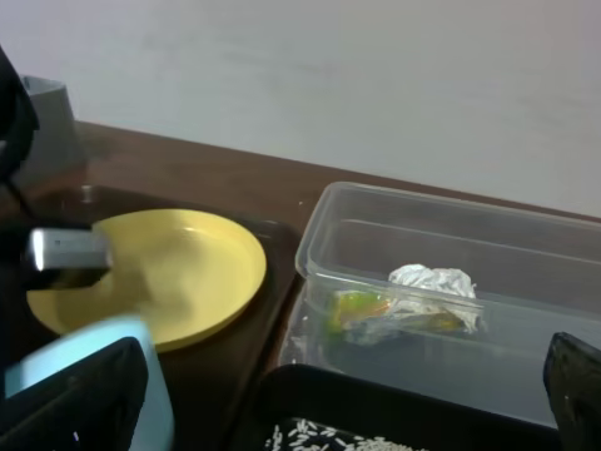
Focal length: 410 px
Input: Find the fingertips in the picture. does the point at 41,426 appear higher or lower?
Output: lower
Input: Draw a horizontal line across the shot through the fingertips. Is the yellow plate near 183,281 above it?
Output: yes
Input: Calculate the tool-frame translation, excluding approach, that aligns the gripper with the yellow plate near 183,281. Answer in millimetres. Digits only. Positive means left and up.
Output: [138, -125]
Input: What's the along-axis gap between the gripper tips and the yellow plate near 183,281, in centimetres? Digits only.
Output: 23.4
